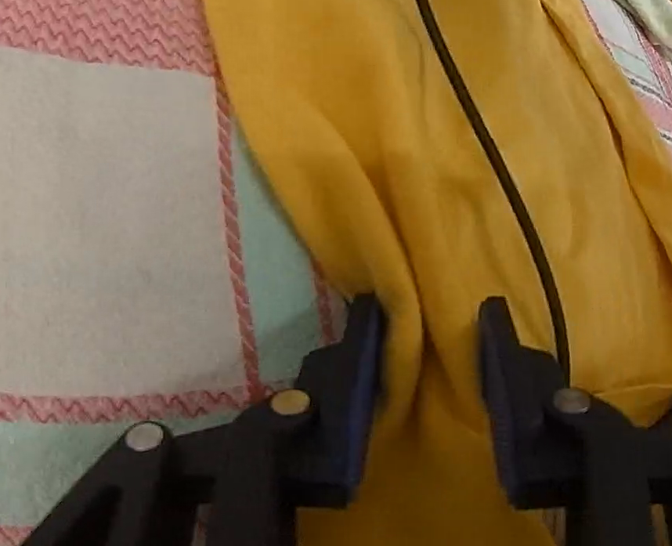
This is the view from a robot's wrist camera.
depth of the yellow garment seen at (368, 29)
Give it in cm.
13.9
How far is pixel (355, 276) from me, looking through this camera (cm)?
12.2
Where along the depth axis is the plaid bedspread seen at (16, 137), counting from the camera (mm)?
86
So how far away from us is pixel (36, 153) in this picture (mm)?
88
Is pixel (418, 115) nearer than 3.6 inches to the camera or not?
No.
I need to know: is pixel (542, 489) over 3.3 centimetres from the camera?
Yes.
